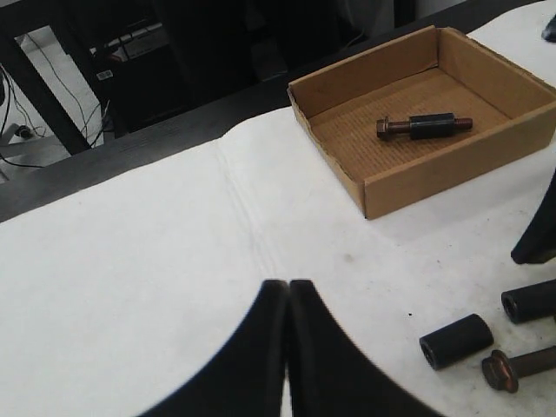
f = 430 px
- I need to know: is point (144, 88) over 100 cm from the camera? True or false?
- True
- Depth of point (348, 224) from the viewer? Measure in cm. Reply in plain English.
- The estimated depth of point (348, 224) from the camera is 31.9 cm.
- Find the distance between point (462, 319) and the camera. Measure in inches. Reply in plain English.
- From the lens, point (462, 319) is about 9.4 in away.
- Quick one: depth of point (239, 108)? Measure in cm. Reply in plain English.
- The camera sees point (239, 108) at a depth of 46.7 cm.
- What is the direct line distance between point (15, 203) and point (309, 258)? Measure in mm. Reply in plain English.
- The real-world distance between point (15, 203) and point (309, 258) is approximately 319 mm.
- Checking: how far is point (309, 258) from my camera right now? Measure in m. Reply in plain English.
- In this image, the depth of point (309, 258) is roughly 0.306 m.
